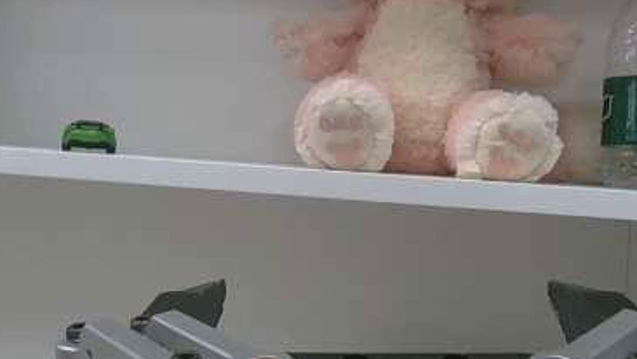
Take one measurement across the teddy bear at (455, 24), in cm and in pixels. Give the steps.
Physical size ~ 21.4 cm
Opposite edges: (313, 16), (577, 32)
Size in the image = sqrt((577 - 313)**2 + (32 - 16)**2) = 264 px
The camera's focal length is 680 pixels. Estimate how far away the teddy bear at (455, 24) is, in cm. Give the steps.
Distance from the camera = focal length * physical size / size in the image = 680 * 21.4 / 264 = 55.1 cm
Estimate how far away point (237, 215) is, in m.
0.681
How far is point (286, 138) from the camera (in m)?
0.682
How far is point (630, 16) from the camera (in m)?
0.535
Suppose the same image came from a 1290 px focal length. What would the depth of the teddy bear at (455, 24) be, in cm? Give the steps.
Distance from the camera = focal length * physical size / size in the image = 1290 * 21.4 / 264 = 104.6 cm
